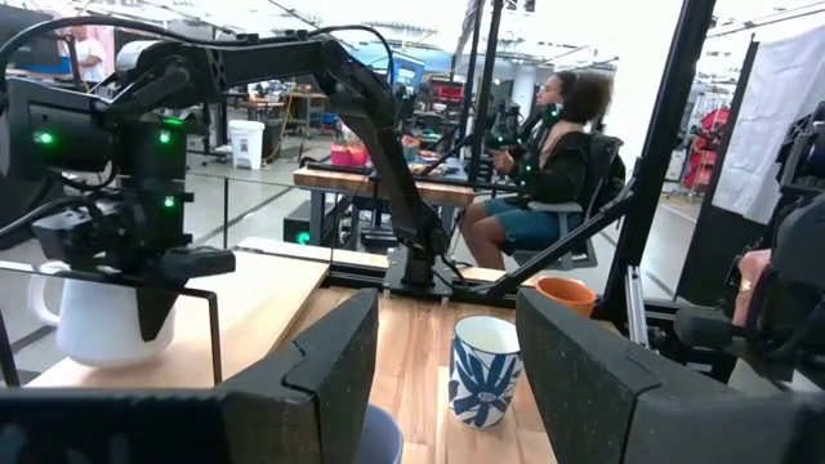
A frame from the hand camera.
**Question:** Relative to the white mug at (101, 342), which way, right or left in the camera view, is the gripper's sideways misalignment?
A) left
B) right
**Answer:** B

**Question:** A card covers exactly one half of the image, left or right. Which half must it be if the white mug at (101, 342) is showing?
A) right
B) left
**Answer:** A

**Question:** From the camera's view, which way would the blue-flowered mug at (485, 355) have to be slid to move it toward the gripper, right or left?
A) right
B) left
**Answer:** B

